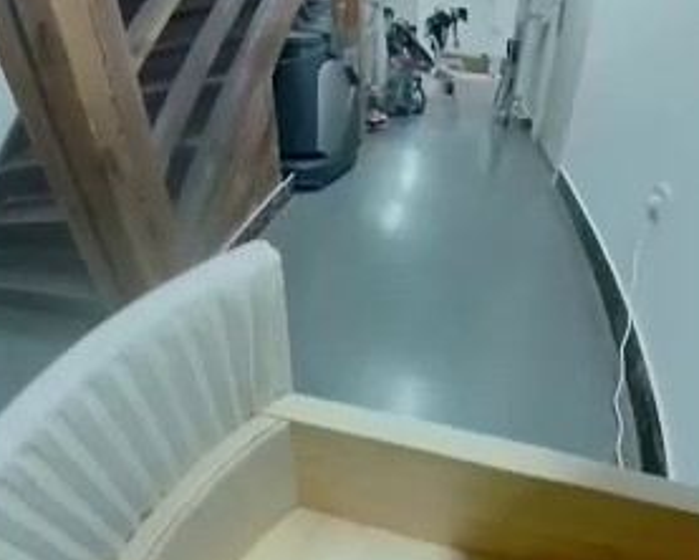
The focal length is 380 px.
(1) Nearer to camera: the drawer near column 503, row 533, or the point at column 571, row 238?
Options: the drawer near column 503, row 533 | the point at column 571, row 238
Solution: the drawer near column 503, row 533
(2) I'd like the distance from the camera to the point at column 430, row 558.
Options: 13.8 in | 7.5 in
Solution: 7.5 in
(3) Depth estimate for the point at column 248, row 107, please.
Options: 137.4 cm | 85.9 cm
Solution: 137.4 cm
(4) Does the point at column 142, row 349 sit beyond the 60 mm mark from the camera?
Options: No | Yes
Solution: Yes
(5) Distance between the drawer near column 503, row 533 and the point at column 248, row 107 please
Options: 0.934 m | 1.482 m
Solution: 1.482 m
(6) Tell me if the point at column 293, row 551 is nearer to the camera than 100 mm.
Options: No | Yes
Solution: No
